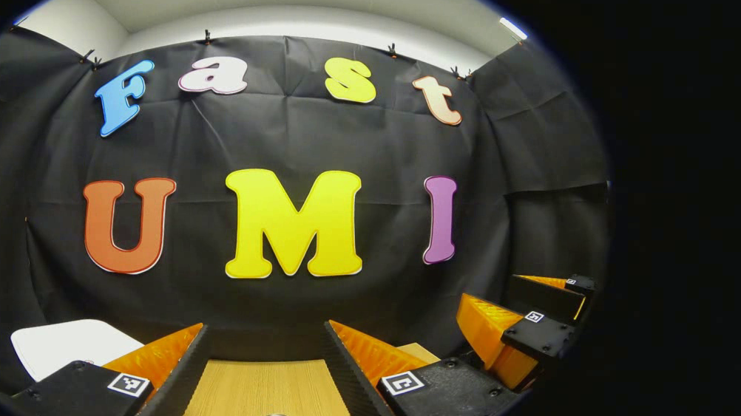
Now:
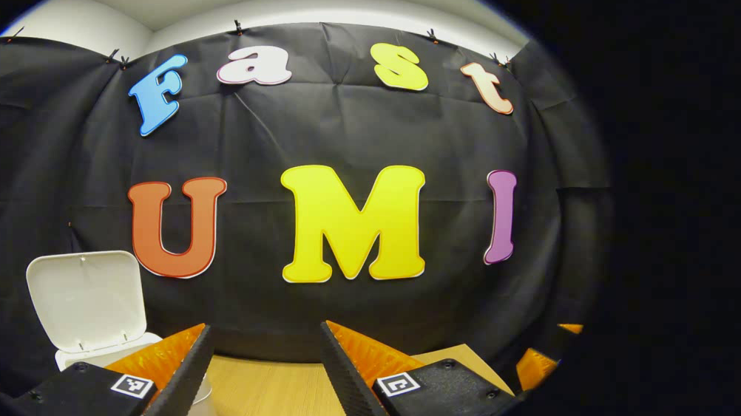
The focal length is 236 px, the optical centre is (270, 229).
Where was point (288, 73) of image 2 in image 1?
[243, 84]
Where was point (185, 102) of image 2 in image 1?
[146, 106]
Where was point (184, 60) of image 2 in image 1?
[151, 65]
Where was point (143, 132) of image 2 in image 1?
[103, 133]
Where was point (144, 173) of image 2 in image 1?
[100, 171]
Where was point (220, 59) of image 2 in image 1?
[184, 67]
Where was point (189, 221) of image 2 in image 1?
[139, 219]
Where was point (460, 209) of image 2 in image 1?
[397, 212]
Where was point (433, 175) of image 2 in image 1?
[371, 180]
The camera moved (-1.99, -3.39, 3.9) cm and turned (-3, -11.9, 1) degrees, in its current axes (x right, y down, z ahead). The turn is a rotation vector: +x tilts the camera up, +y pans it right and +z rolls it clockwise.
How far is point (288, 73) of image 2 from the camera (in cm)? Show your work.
In image 1: (243, 84)
Lens distortion: too large to triangulate
Estimated depth ≈ 53.0 cm
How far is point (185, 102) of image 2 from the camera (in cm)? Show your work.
In image 1: (146, 106)
Lens distortion: too large to triangulate
Estimated depth ≈ 60.1 cm
